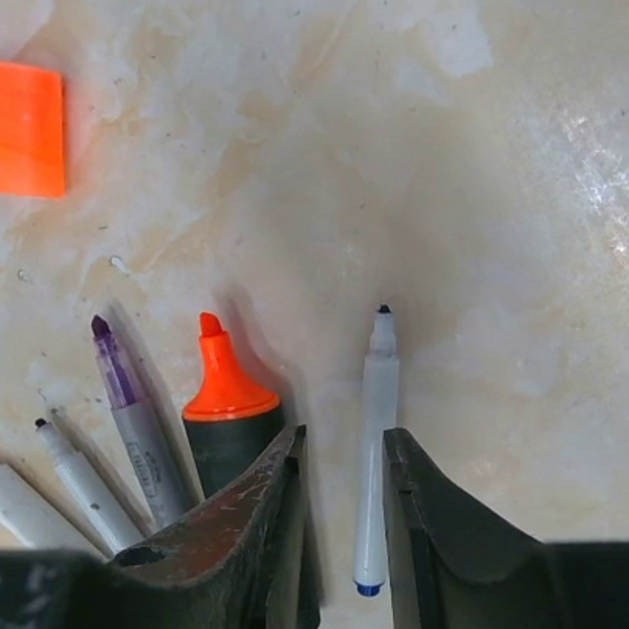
Query: I need to line up with the white pen located at (382, 368). How far sideways in millimetres? Roughly is fine. Return JSON. Count left as positive.
Result: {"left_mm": -9}
Query: I need to line up with the orange cap located at (10, 104). How far sideways in millimetres? Roughly is fine. Return JSON. Positive means left.
Result: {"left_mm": 82}
Query: How far ahead of your fingertips is the orange cap located at (10, 104), counting only the way the gripper faces in millimetres? Roughly is fine. Return JSON.
Result: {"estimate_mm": 63}
